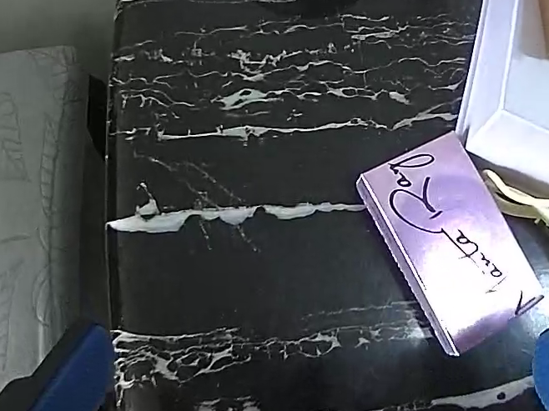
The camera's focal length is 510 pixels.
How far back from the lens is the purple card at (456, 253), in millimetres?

Somewhere near 214 millimetres.

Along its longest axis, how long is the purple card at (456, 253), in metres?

Looks like 0.089 metres.

